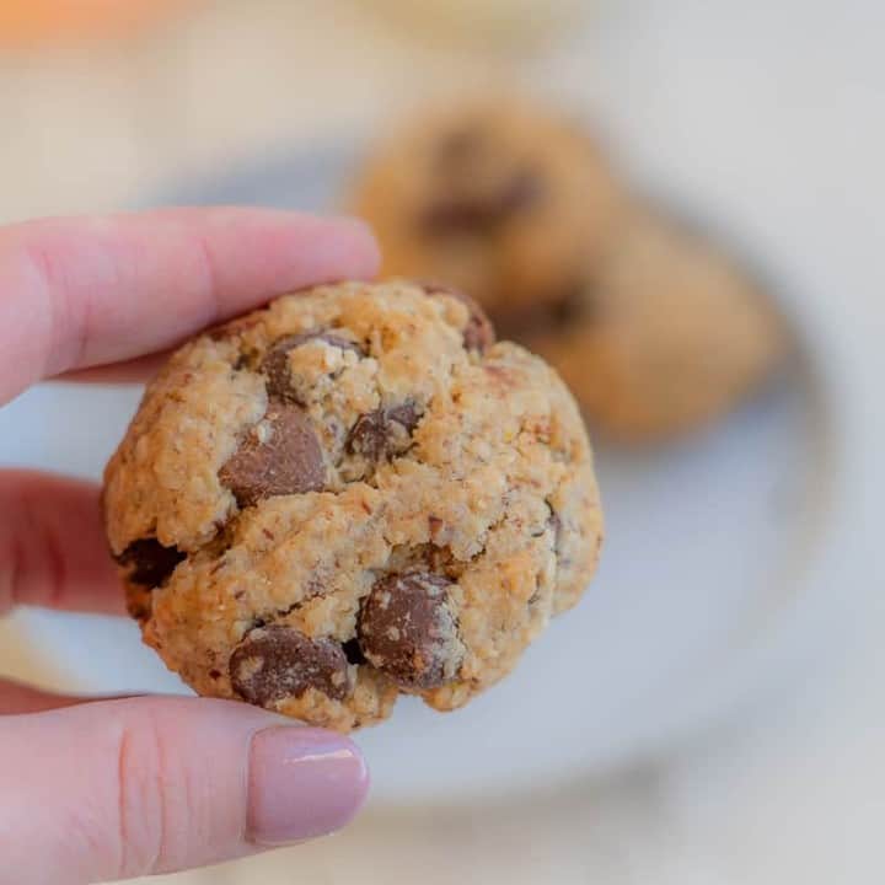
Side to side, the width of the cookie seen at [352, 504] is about 5.2 cm.
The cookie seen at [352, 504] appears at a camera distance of 18.7 cm.
